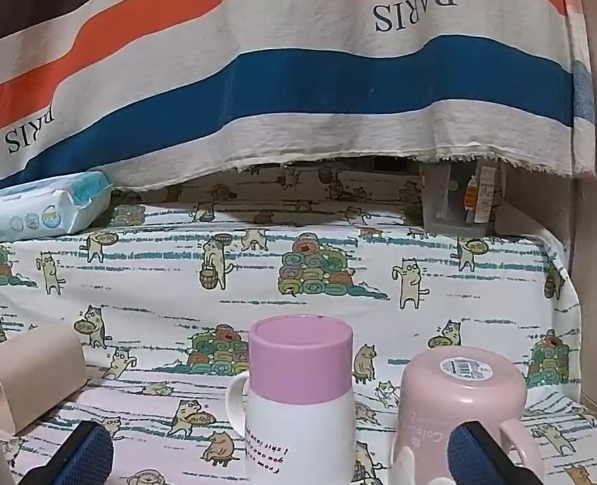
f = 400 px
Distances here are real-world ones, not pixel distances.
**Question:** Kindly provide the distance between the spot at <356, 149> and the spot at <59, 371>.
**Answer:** 0.362m

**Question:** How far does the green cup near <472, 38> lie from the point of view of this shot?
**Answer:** I don't see the green cup anywhere in the frame.

